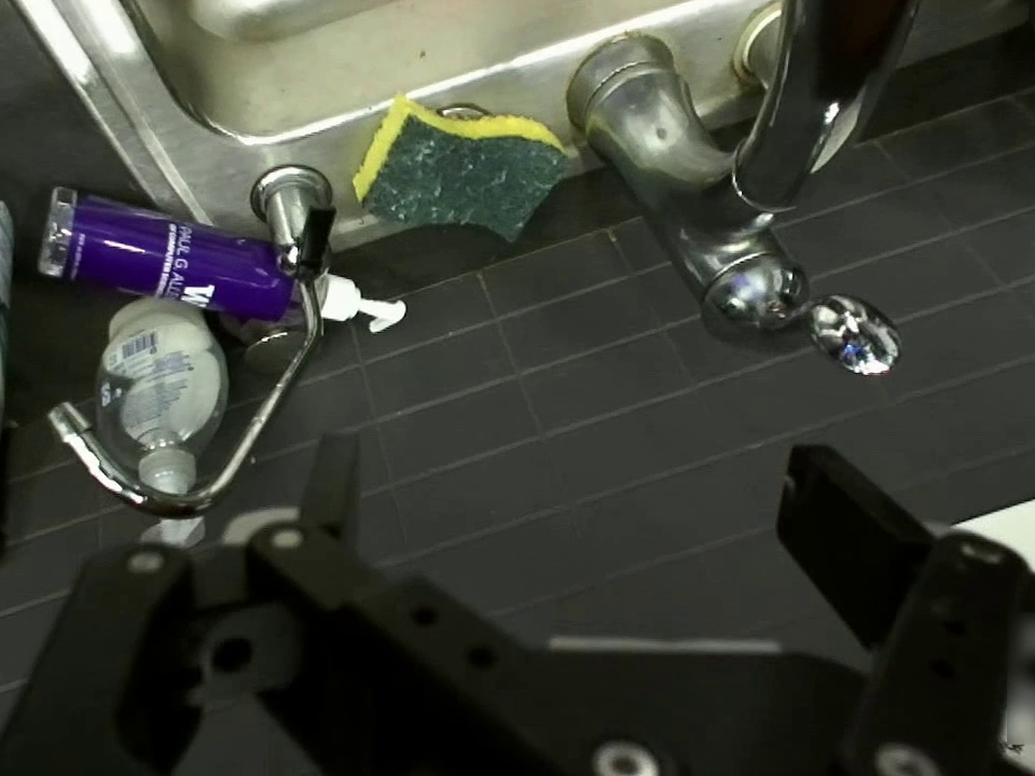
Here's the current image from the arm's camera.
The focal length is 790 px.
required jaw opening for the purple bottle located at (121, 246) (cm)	4.3
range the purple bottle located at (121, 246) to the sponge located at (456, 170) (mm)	184
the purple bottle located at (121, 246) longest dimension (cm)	13.1
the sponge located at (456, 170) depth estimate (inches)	17.2
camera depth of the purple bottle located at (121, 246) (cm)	41.7
